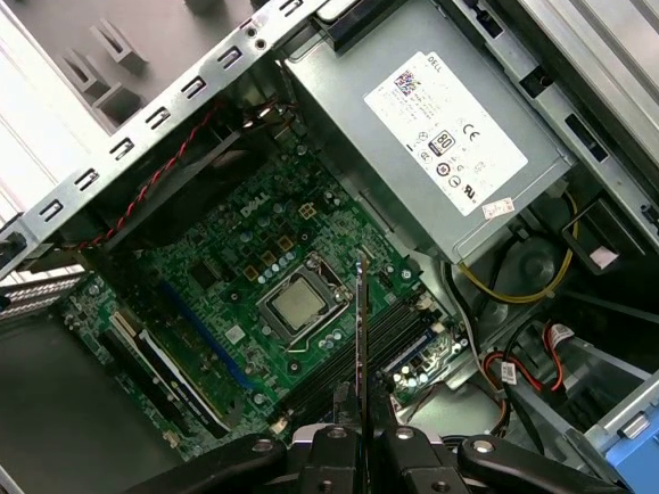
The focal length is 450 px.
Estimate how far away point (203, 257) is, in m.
0.367
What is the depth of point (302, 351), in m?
0.363
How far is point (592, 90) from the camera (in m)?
0.206
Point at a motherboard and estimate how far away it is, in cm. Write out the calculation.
Location: (224, 326)
Edges: (133, 396), (358, 206)
Size in pixels = √((358 − 133)² + (396 − 206)²) = 294 px
Actual size ≈ 24.1 cm
Depth = focal length × actual size ÷ size in pixels = 450 × 24.1 ÷ 294 = 36.9 cm
